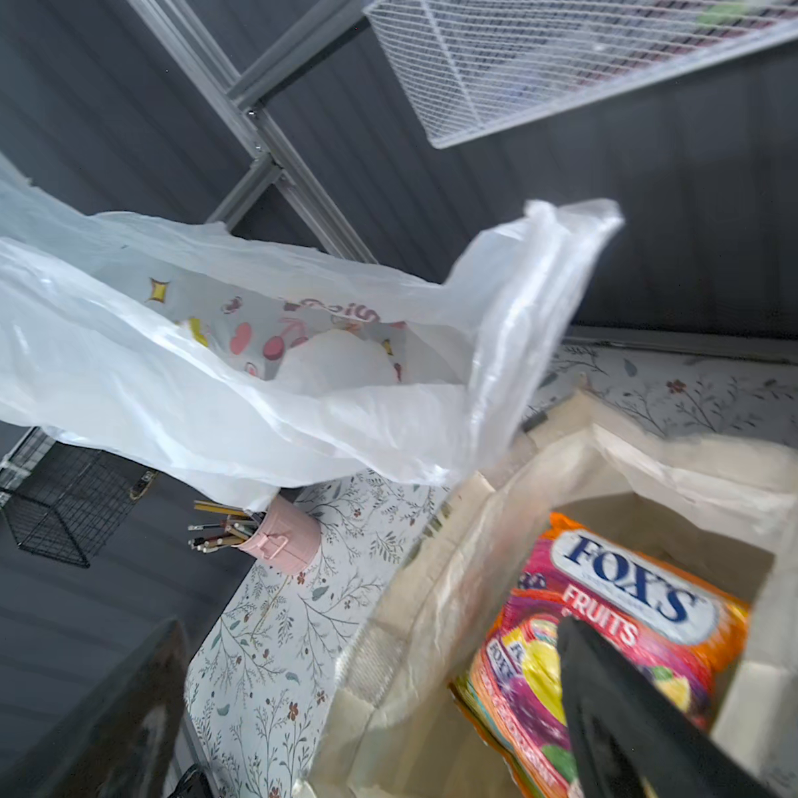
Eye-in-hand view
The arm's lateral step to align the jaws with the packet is 16.5 centimetres right.
